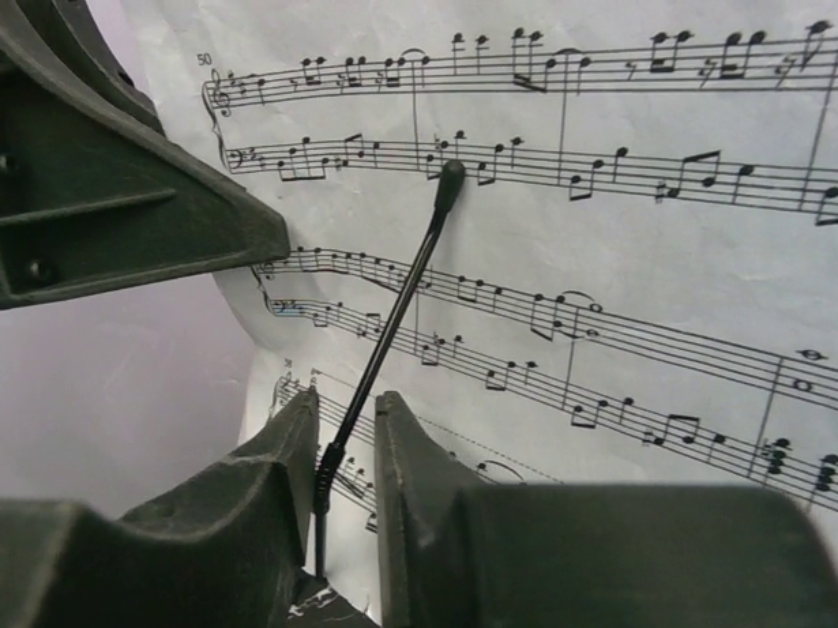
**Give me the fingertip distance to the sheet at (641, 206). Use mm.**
81 millimetres

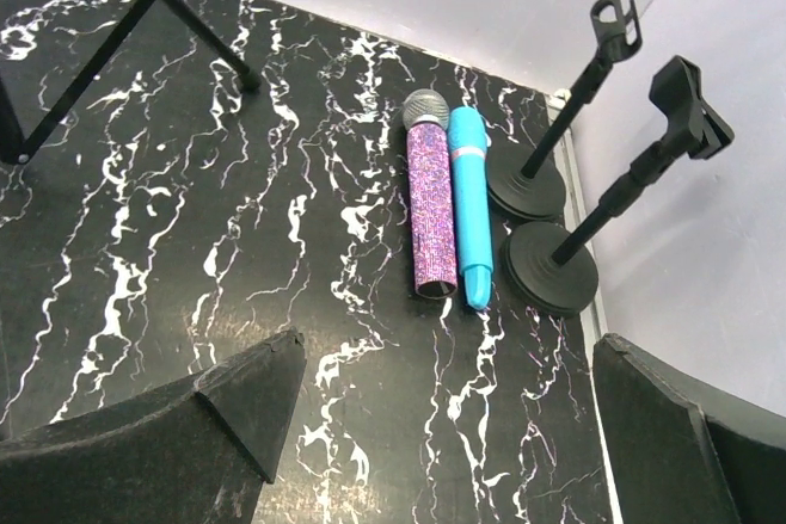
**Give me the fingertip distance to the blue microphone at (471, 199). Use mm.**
372 millimetres

